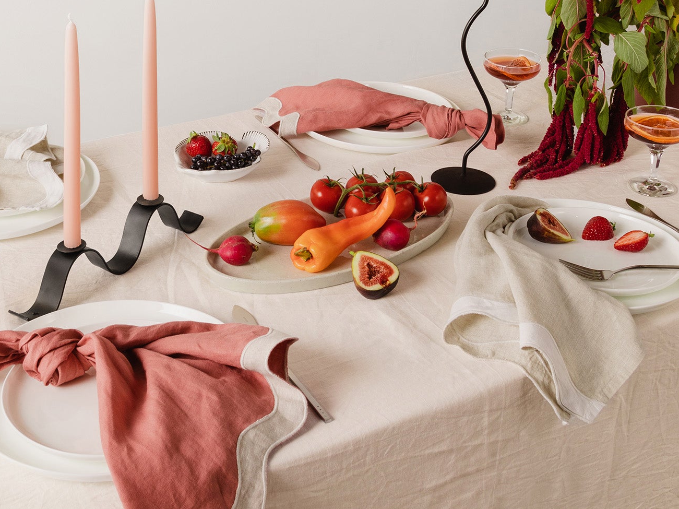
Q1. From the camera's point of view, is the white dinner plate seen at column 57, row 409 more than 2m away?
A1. No

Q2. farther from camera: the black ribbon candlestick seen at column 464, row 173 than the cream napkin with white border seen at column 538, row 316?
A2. Yes

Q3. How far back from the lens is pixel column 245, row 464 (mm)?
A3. About 1182mm

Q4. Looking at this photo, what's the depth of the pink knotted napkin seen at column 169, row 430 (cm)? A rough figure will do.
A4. About 118cm

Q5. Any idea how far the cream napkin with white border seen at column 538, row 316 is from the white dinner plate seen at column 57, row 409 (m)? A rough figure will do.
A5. About 0.47m

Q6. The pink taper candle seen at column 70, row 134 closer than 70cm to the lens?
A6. No

